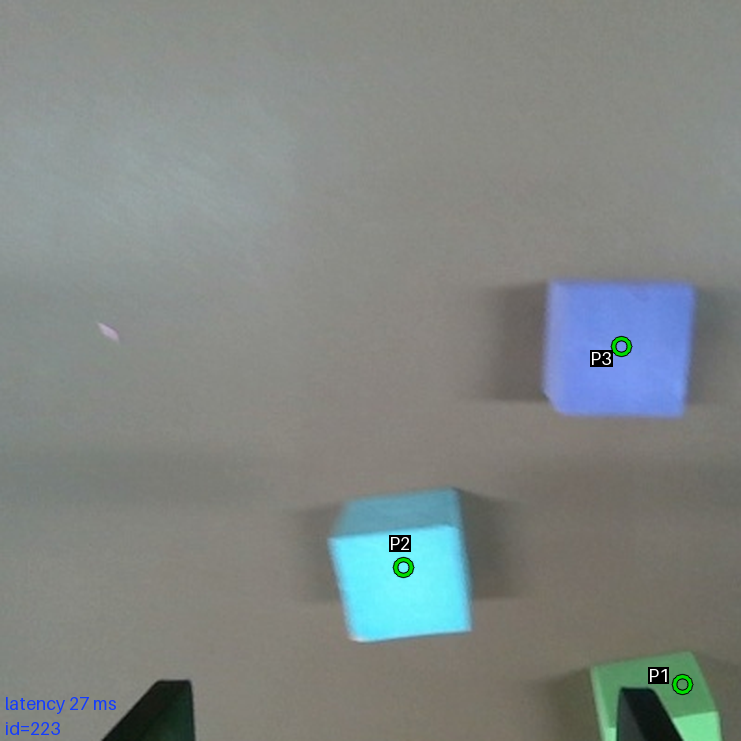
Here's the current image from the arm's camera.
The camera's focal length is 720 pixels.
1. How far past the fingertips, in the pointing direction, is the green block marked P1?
0.241 m
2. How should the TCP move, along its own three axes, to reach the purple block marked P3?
0.088 m to the right, then 0.095 m up, then 0.176 m forward
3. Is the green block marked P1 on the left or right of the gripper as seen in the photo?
right
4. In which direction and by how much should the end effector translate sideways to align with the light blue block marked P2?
0.014 m to the left
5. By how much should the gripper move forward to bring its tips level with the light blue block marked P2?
0.199 m
